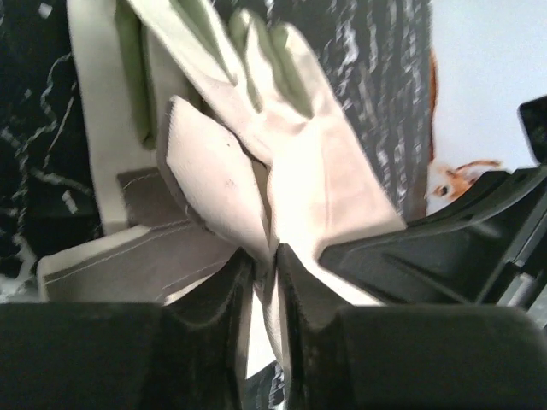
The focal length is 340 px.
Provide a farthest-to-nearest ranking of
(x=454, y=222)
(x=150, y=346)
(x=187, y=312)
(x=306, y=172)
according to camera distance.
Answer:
(x=306, y=172)
(x=454, y=222)
(x=187, y=312)
(x=150, y=346)

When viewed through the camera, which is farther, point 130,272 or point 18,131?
point 130,272

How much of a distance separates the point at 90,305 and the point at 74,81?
167 mm

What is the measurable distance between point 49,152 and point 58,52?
0.048 meters

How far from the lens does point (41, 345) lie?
0.032 meters

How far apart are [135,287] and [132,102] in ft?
0.332

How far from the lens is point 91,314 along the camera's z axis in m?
0.034

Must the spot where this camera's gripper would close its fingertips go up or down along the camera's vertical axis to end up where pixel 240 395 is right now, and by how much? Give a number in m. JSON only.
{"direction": "down", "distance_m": 0.027}

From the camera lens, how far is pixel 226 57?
0.191 metres

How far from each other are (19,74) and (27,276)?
0.091m

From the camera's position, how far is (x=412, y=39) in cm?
47.6

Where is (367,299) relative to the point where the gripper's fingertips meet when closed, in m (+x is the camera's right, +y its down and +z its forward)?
(0.057, 0.033, 0.038)

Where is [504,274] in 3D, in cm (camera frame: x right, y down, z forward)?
(11.6, 3.3, 16.2)

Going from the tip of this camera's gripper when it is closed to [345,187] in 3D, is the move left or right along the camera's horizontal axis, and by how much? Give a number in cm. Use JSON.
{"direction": "right", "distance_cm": 4.8}

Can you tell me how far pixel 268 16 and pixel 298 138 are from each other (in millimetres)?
118

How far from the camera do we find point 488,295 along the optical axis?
164 millimetres

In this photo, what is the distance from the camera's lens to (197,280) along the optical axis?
21.5 centimetres

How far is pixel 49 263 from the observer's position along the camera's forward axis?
158 millimetres

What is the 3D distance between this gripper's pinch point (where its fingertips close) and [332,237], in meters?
0.058

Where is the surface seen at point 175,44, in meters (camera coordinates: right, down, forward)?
(-0.047, -0.084, 0.172)

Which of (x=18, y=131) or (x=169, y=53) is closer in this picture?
(x=18, y=131)

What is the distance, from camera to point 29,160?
15.2 centimetres

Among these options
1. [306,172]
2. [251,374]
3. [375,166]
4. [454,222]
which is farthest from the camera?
[375,166]

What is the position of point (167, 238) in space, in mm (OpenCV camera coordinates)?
(-59, 18, 199)

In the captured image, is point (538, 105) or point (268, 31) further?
point (268, 31)

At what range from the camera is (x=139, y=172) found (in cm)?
18.5

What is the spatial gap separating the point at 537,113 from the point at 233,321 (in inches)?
8.62
